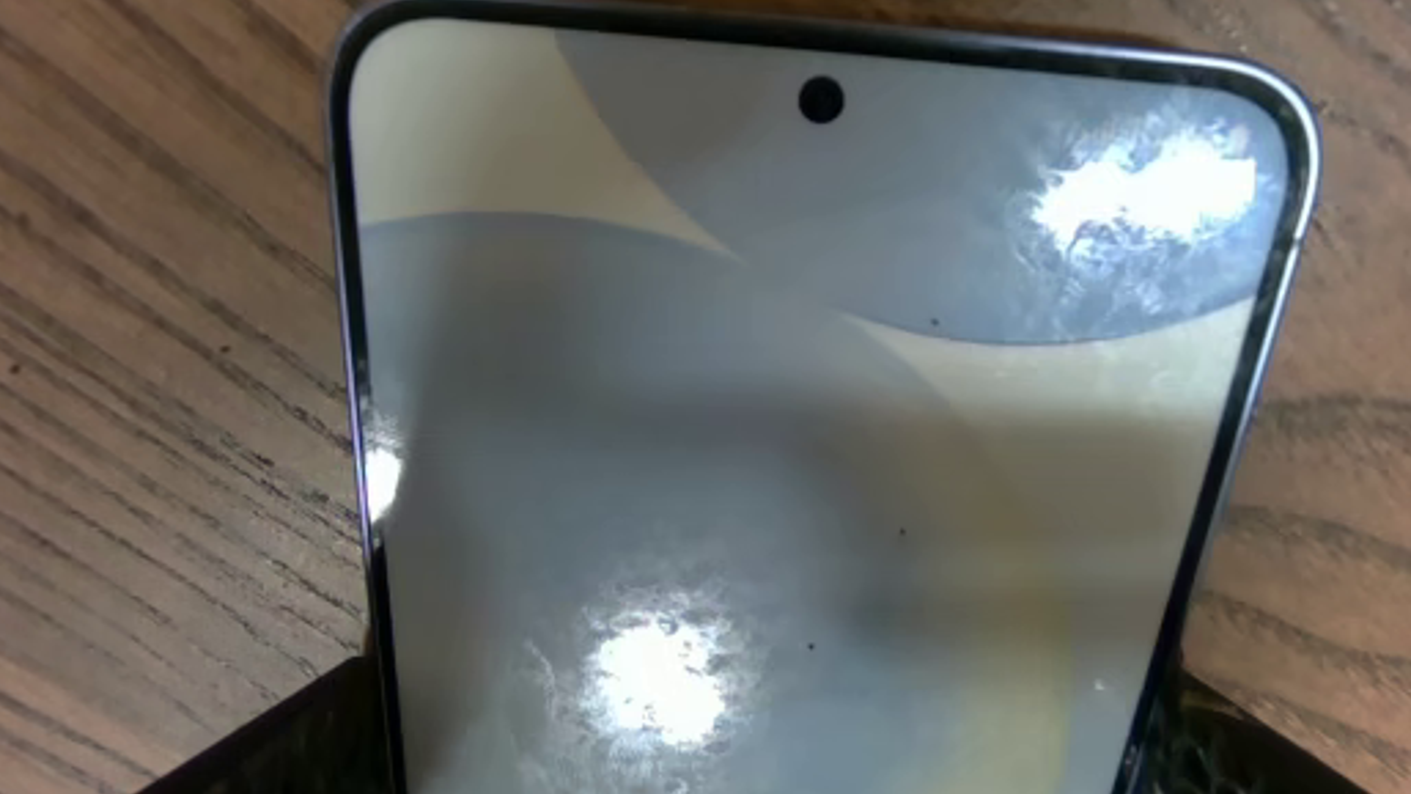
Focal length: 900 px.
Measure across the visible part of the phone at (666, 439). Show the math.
Actual size ≈ 7.7 cm
Opposite edges: (355, 439), (1239, 439)
Size in pixels = 1239 − 355 = 884 px
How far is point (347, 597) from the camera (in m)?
0.093
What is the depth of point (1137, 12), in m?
0.072
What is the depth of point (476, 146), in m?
0.069
